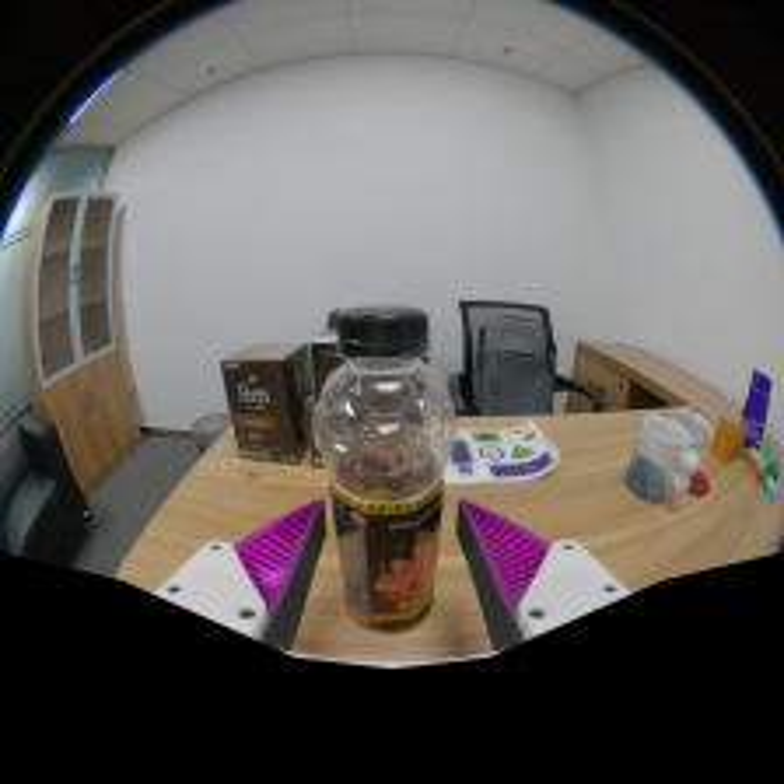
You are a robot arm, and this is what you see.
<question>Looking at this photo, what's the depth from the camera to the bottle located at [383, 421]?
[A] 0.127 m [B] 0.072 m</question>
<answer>[A]</answer>
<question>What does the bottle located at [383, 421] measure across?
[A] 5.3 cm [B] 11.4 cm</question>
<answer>[A]</answer>
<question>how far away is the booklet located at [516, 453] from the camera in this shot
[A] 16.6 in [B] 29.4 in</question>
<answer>[A]</answer>
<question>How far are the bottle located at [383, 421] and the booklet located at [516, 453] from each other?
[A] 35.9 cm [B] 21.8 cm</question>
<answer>[A]</answer>
